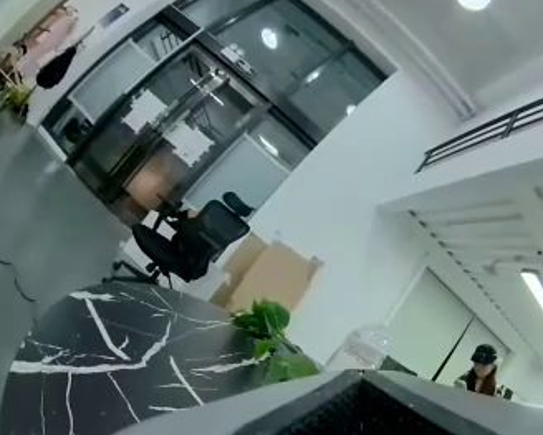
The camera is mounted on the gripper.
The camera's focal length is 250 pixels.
Find the distance between the point at [206, 184] and the camera.
11.7 ft
How far is the point at [169, 283] to the point at [482, 30]?
15.8 ft
nearer the camera? the point at [169, 283] or the point at [156, 406]
the point at [156, 406]
need distance the point at [166, 232] to the point at [202, 364]
8.0 ft
